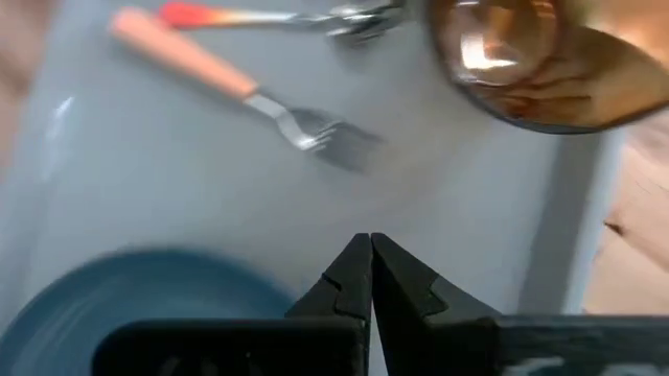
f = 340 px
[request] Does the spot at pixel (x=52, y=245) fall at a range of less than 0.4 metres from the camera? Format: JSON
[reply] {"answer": true}
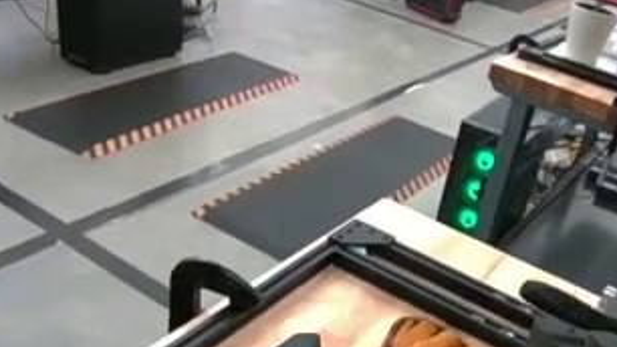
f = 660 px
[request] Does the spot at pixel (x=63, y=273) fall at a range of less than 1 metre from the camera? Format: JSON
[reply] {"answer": false}
